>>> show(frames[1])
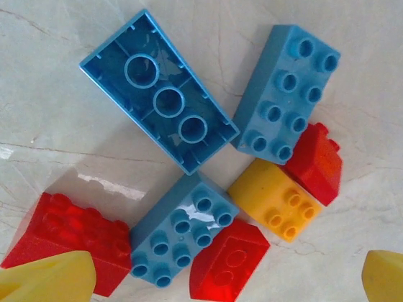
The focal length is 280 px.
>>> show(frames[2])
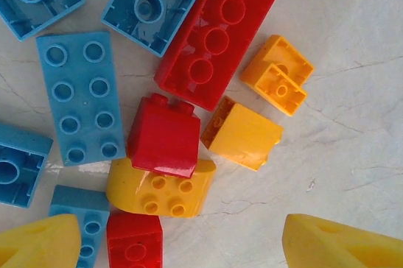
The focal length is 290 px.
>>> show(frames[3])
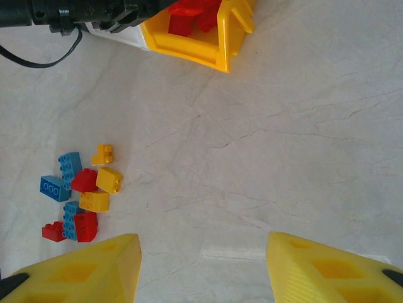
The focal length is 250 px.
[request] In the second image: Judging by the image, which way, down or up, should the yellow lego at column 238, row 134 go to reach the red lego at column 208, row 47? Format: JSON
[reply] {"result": "up"}
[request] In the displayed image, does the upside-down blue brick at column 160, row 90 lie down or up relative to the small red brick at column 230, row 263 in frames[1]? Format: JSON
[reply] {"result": "up"}
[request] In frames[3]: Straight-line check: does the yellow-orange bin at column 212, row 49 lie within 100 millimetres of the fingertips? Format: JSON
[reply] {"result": false}
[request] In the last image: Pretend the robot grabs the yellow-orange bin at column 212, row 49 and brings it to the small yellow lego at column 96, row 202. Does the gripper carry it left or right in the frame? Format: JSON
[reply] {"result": "left"}
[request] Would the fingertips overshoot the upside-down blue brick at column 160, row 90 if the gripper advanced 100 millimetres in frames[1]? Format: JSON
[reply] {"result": true}
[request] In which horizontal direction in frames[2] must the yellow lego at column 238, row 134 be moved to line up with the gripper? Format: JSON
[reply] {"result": "left"}
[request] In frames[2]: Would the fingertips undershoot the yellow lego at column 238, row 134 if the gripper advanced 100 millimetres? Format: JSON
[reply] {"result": false}
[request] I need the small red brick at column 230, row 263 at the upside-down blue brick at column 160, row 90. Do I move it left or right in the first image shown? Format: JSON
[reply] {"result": "left"}
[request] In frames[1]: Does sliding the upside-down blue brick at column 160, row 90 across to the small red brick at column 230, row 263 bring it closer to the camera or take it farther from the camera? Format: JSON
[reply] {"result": "farther"}
